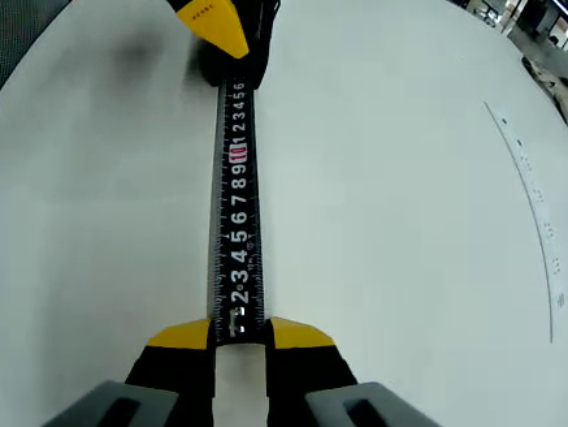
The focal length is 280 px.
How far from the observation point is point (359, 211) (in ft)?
0.556

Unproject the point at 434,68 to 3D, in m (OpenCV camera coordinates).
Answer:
(0.195, -0.170, 0.270)

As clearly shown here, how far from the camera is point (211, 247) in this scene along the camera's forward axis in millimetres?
134

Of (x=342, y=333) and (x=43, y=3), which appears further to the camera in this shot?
(x=43, y=3)

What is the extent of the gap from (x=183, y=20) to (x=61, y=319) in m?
0.184

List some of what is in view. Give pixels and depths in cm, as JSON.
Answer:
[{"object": "blade", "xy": [238, 207], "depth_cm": 13.5}, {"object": "case", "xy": [245, 13], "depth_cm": 13.9}]

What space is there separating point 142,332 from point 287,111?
171 mm

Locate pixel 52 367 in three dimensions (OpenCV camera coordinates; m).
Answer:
(-0.124, 0.093, 0.096)

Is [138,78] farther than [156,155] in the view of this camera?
Yes

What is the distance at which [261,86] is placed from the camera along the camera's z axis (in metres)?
0.195

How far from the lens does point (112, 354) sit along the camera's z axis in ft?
0.361

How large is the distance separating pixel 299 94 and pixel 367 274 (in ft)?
0.456

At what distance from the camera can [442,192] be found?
192 millimetres

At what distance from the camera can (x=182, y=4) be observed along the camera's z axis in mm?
110

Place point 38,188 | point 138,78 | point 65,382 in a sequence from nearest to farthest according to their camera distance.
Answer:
point 65,382
point 38,188
point 138,78

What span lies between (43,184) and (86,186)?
0.038 m

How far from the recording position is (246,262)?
0.125m

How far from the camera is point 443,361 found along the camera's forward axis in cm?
14.3
